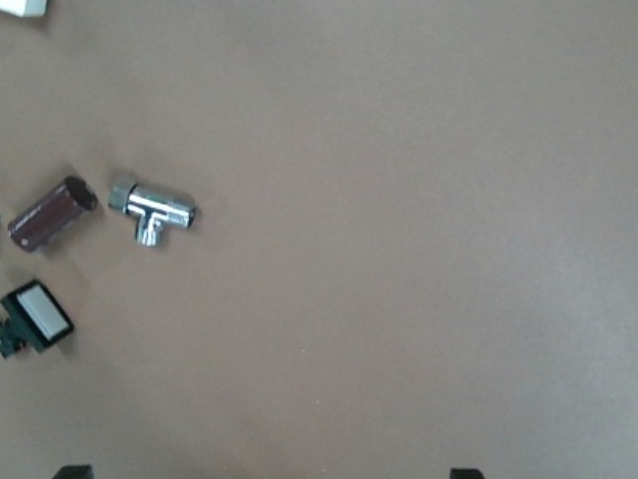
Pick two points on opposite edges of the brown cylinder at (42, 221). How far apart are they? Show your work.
Physical span ≈ 6.6 cm
Edge pixels: (16, 242), (88, 186)
Span in the image = √((88 - 16)² + (242 - 186)²) = 91 px
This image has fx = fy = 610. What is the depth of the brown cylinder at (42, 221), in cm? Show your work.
Depth = focal length × physical span / span in the image = 610 × 6.6 / 91 = 44.2 cm
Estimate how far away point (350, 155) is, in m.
0.407
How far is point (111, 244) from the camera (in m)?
0.452
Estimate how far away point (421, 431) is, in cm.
45.3
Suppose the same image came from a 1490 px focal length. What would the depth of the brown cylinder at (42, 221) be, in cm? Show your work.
Depth = focal length × physical span / span in the image = 1490 × 6.6 / 91 = 108.1 cm
